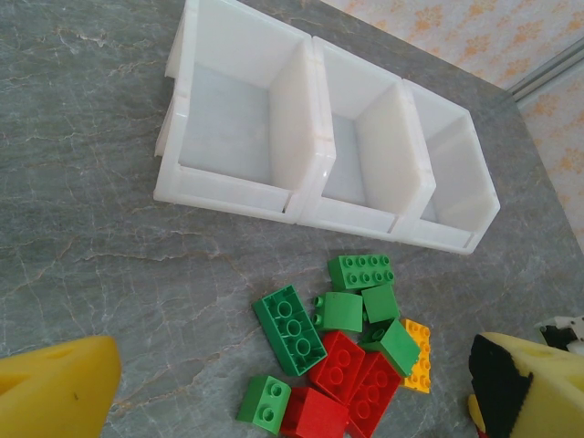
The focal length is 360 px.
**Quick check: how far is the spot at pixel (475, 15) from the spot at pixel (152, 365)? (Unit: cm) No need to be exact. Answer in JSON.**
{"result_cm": 74}

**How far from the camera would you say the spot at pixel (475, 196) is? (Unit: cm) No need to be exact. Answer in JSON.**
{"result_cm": 42}

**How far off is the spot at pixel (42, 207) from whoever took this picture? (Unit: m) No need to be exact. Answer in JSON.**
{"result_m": 0.25}

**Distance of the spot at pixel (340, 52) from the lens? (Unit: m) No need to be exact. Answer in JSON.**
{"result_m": 0.36}

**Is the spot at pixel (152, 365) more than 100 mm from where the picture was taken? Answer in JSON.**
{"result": true}

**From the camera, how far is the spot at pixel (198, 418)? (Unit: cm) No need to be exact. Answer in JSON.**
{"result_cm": 24}

